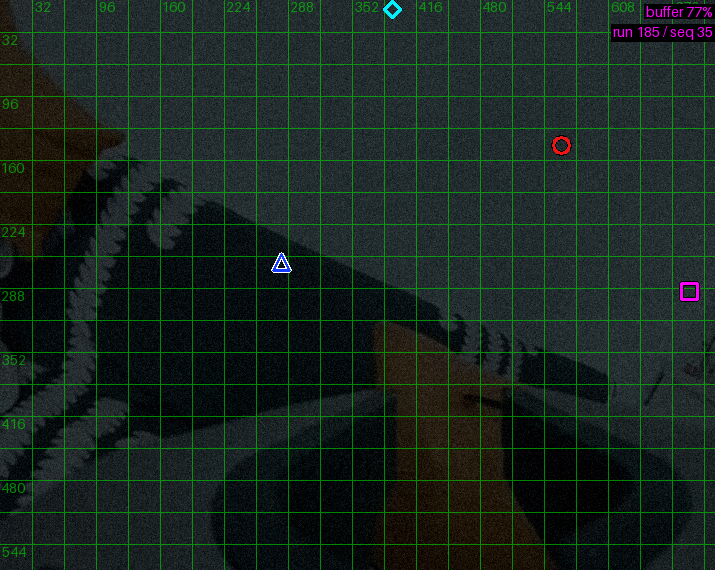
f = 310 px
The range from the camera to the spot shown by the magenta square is 88.3 centimeters.
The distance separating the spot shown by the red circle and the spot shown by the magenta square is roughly 111.7 centimeters.
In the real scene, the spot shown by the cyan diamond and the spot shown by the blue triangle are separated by 46.9 centimeters, point to point.
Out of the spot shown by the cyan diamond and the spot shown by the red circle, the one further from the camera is the spot shown by the red circle.
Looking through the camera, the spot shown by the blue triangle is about 47.7 centimeters away.
